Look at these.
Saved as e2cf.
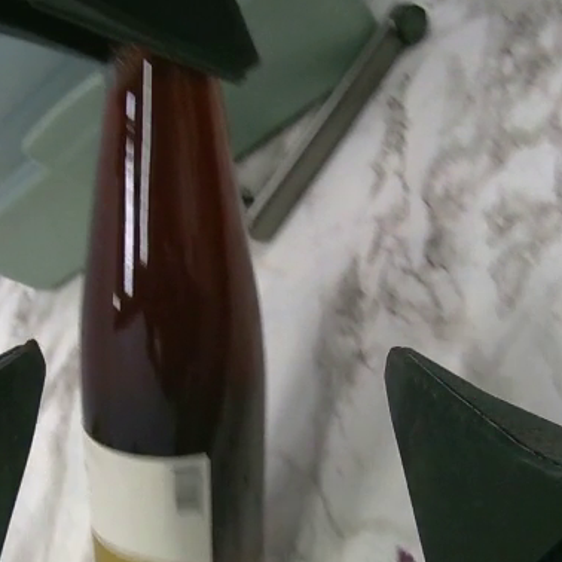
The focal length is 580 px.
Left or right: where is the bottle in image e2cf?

left

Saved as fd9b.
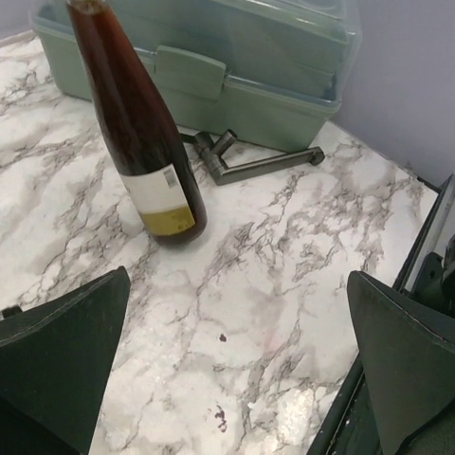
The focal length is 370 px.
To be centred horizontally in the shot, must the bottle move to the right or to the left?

right

